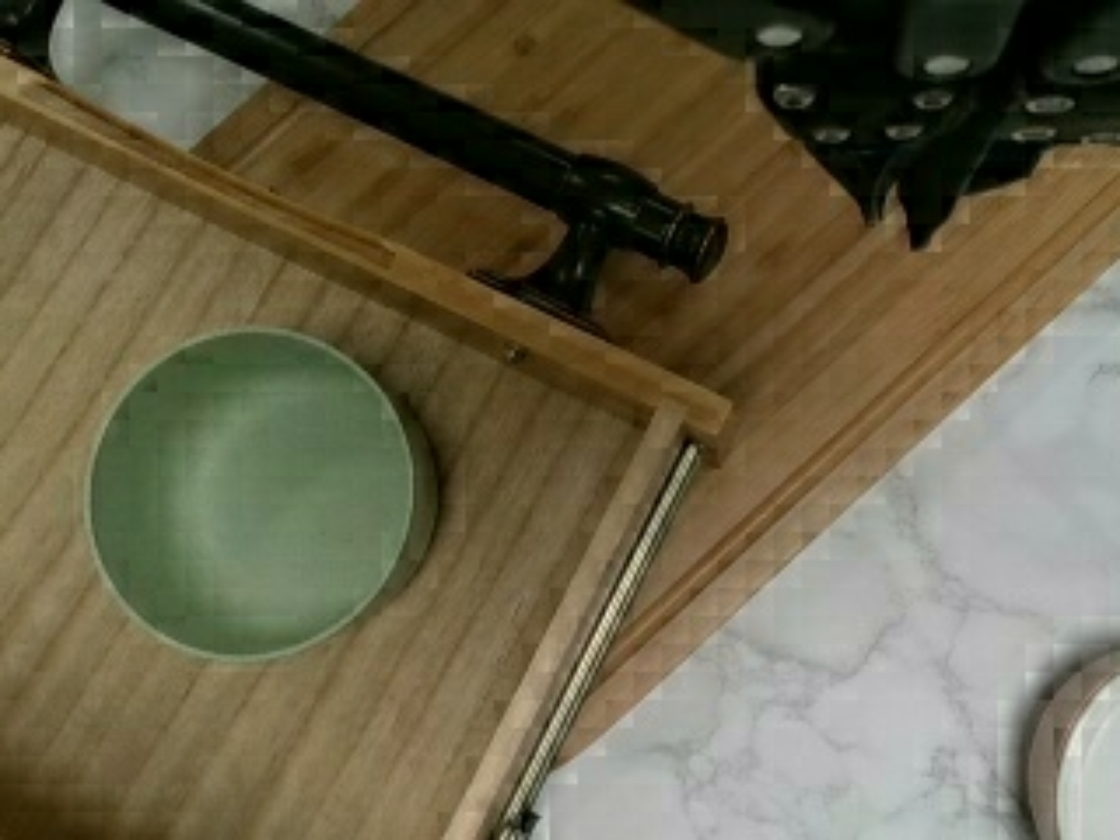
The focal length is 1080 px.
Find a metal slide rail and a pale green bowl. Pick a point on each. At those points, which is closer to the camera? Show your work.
Metal slide rail: pixel (610, 631), depth ≈ 37.2 cm
Pale green bowl: pixel (253, 491), depth ≈ 42.5 cm
Comparison: 37.2 < 42.5
Closer: metal slide rail
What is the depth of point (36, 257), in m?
0.443
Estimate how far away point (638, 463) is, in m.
0.339
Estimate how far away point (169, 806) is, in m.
0.417
